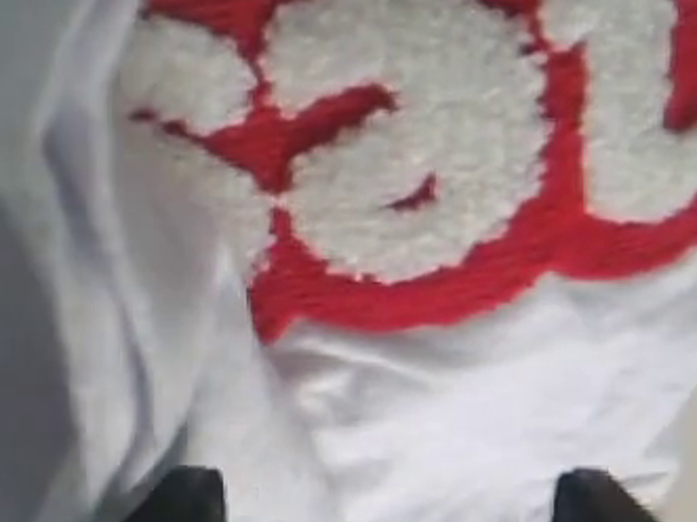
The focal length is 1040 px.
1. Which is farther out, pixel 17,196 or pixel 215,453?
Pixel 215,453
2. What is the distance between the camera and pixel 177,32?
13 centimeters
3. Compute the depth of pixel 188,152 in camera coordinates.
14 centimeters
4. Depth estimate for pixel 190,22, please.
13 centimeters
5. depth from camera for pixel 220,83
14 centimeters
